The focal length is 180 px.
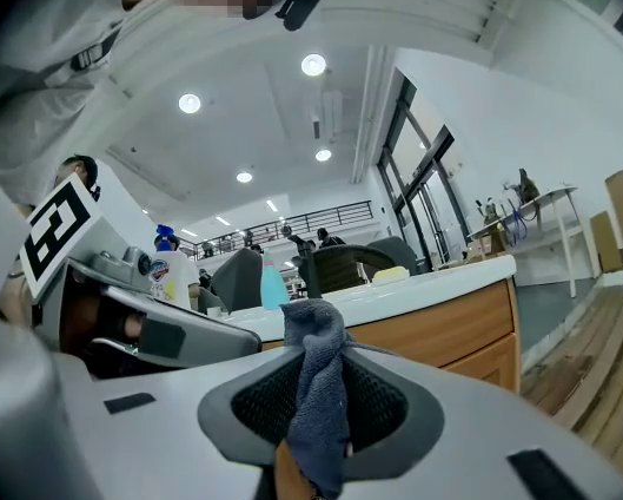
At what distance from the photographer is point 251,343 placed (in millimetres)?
111

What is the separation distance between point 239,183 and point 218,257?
113.32 inches

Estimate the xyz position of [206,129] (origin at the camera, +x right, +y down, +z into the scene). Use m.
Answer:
(-2.925, -3.351, 4.134)

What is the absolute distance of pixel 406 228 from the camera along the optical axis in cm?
476.9

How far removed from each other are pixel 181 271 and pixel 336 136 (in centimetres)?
616.0

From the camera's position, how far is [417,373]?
5.6cm

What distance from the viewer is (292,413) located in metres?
0.079

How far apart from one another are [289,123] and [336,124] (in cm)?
137.4

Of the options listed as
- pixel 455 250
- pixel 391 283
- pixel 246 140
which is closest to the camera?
pixel 391 283

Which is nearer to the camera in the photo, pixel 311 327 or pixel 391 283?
pixel 311 327

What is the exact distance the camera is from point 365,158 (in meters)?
5.656

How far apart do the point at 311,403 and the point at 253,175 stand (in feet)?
23.032

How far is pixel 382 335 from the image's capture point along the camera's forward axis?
0.159 metres

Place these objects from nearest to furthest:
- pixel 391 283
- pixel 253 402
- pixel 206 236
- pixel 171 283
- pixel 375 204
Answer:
1. pixel 253 402
2. pixel 171 283
3. pixel 391 283
4. pixel 375 204
5. pixel 206 236

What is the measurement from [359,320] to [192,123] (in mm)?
6029

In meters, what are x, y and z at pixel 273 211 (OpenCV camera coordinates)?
(-1.441, -1.464, 6.746)

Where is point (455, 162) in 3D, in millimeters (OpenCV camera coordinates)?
(2474, -1604, 2420)

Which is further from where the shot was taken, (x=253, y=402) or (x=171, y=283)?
(x=171, y=283)

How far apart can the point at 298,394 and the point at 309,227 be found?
6.464 meters

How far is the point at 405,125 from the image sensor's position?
3565 mm

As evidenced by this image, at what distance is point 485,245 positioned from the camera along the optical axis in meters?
1.532

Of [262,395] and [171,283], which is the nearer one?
[262,395]

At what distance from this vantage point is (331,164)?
20.689 ft
